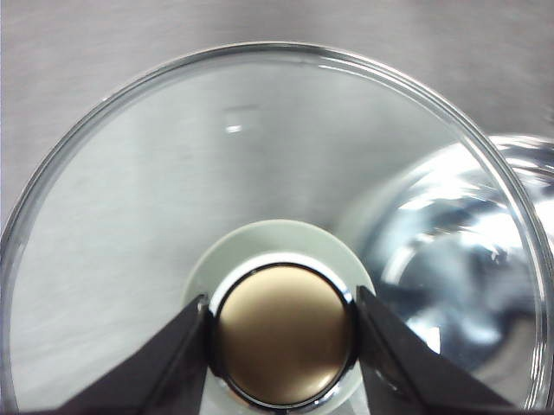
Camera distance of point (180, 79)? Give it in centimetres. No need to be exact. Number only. 18
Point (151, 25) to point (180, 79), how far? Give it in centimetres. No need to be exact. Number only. 30
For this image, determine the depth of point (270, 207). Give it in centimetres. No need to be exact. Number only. 39
